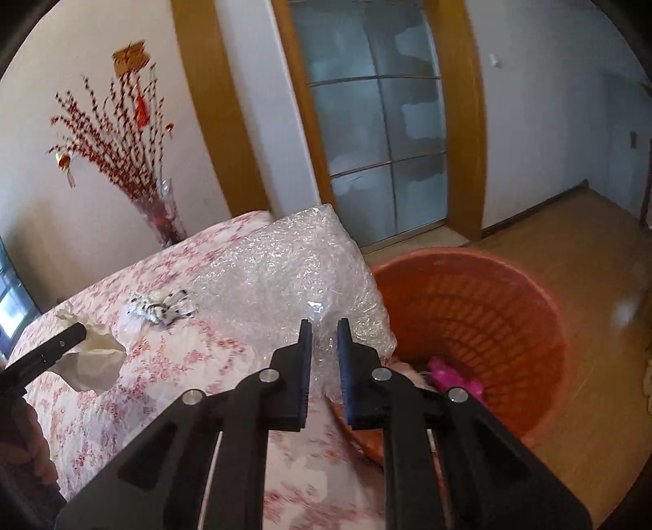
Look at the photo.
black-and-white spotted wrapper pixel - [161, 308]
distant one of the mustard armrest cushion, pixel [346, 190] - can't see any mustard armrest cushion
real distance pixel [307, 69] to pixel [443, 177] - 1.1 m
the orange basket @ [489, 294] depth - 0.3 m
